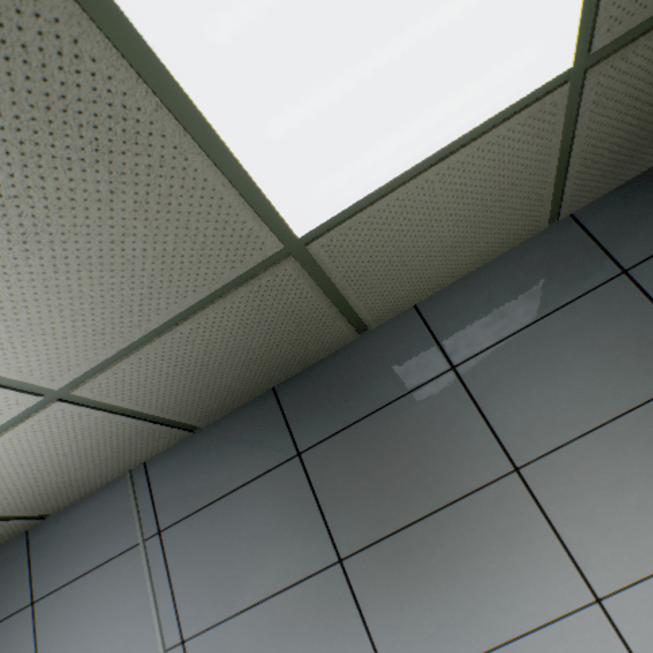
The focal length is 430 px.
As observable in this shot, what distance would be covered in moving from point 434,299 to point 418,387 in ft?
1.42

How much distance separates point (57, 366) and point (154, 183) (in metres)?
0.77

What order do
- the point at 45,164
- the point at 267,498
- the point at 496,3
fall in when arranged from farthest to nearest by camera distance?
the point at 267,498, the point at 496,3, the point at 45,164

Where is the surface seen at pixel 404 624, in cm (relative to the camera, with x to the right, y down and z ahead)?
(30, 114, 158)

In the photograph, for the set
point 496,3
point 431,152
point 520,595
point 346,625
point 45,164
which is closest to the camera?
point 45,164

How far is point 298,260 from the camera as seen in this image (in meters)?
1.50

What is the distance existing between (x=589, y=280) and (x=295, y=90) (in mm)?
1473

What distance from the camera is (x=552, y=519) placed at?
1.53m

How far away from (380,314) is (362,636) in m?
1.33

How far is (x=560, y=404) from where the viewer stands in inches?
65.5

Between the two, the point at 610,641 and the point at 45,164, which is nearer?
the point at 45,164

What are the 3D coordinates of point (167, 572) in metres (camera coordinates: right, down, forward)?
(-0.74, 1.17, 2.02)

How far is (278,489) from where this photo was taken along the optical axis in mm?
1973

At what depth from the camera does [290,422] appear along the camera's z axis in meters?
2.08

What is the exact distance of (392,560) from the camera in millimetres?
1680

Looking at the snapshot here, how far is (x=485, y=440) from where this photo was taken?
1718 mm

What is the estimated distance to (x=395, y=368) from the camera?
6.50ft

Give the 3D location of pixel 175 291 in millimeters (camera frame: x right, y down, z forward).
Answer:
(-466, -106, 1380)

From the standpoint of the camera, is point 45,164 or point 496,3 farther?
point 496,3

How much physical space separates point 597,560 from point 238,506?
1.48 meters

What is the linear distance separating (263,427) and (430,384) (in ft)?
2.76

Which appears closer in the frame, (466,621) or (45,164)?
(45,164)

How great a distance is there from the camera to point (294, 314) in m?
1.73
